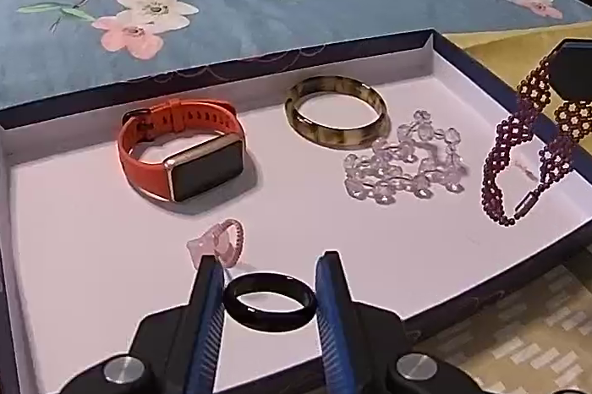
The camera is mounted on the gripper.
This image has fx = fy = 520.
Q: The watch at (211, 162) is how far from the camera?
A: 0.250 m
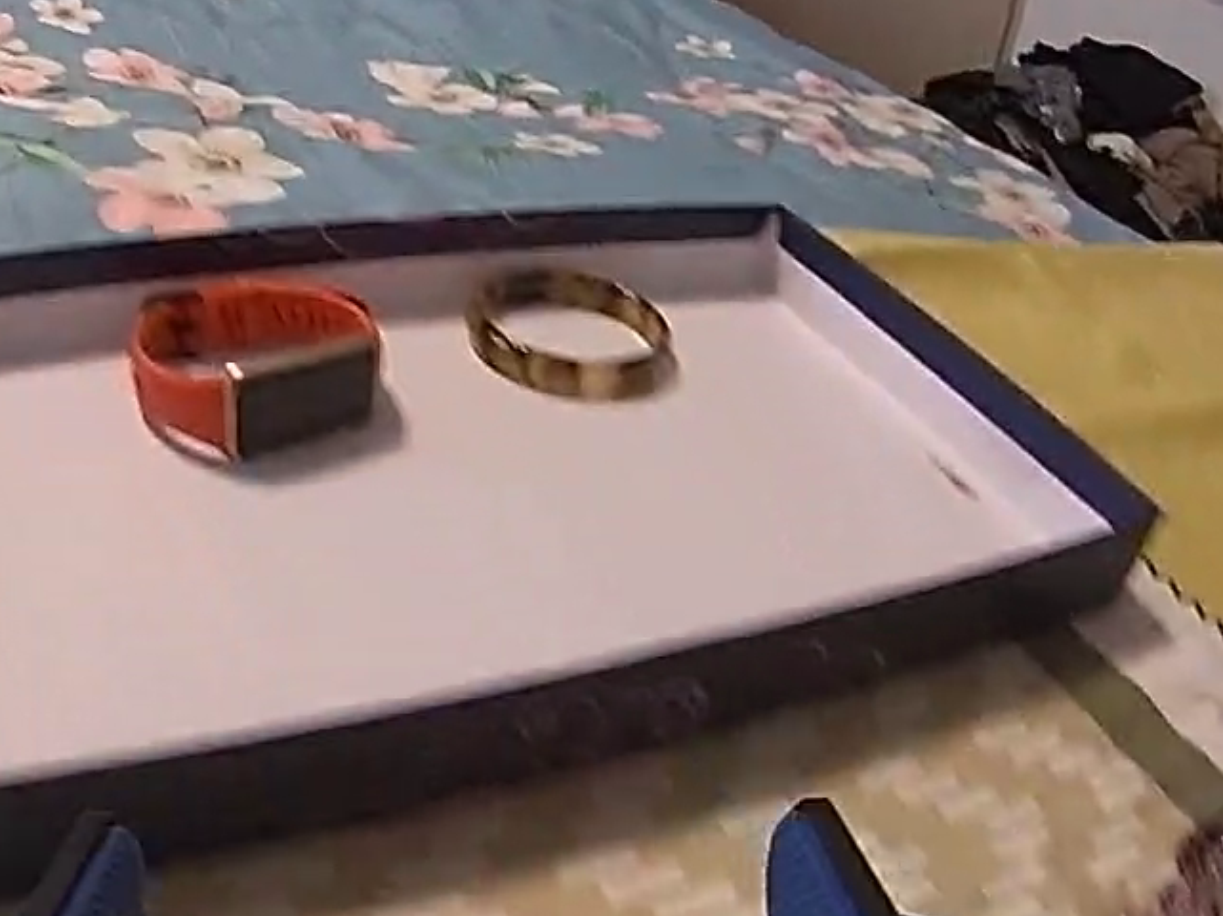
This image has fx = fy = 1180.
Q: The orange watch is how far from the camera?
A: 0.275 m
